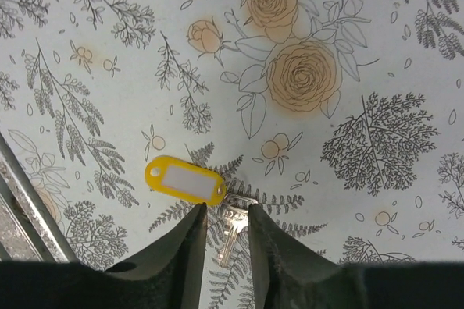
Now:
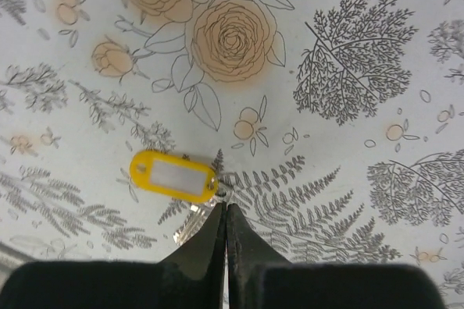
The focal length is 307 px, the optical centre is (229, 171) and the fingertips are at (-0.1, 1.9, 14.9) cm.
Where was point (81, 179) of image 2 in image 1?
[112, 114]
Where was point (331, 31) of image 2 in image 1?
[376, 113]
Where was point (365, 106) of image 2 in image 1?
[372, 184]
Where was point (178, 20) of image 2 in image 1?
[272, 39]
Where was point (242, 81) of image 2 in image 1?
[292, 111]
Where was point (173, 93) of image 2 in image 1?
[235, 89]
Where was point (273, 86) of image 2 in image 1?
[312, 128]
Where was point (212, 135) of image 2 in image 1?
[243, 140]
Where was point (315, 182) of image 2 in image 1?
[301, 226]
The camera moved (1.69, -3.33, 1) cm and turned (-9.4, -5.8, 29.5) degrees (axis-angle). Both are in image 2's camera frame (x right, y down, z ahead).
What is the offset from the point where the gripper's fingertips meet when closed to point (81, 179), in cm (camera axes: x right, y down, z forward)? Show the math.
Same point in image 1: (112, 114)
Lens distortion: small
Corrected for the turn = (112, 114) rotated by (9.4, 5.8, -29.5) degrees = (117, 123)
Shift in y = 123 − 179 = -56 px
Pixels from centre = 123 − 171 = -48 px
Depth = (focal length × move down − pixels from centre × move ahead) ÷ shift = (307 × (-3.33) − (-48) × 1) ÷ (-56) = (-1022.31 − (-48)) ÷ (-56) = -974.31 ÷ (-56) = 17.4 cm
Right of the camera = (x − centre x) × depth ÷ focal length = (81 − 229) × 17.4 ÷ 307 = -8.4 cm
Down from the camera = (y − centre y) × depth ÷ focal length = (179 − 171) × 17.4 ÷ 307 = 0.5 cm
Offset = (right, down, depth) − fingertips = (-8.4, 0.5, 17.4) − (-0.1, 1.9, 14.9) = (-8.3, -1.4, 2.5) cm
If I closed now, would that point be between the fingertips? no
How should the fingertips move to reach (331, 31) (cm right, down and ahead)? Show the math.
Same point in image 1: (376, 113)
Lens distortion: small
Corrected for the turn = (376, 113) rotated by (9.4, 5.8, -29.5) degrees = (358, -27)
Shift in y = -27 − 31 = -58 px
Pixels from centre = -27 − 171 = -198 px
Depth = (focal length × move down − pixels from centre × move ahead) ÷ shift = (307 × (-3.33) − (-198) × 1) ÷ (-58) = (-1022.31 − (-198)) ÷ (-58) = -824.31 ÷ (-58) = 14.2 cm
Right of the camera = (x − centre x) × depth ÷ focal length = (331 − 229) × 14.2 ÷ 307 = 4.7 cm
Down from the camera = (y − centre y) × depth ÷ focal length = (31 − 171) × 14.2 ÷ 307 = -6.5 cm
Offset = (right, down, depth) − fingertips = (4.7, -6.5, 14.2) − (-0.1, 1.9, 14.9) = (4.8, -8.4, -0.7) cm
If I closed now, would that point be between the fingertips? no
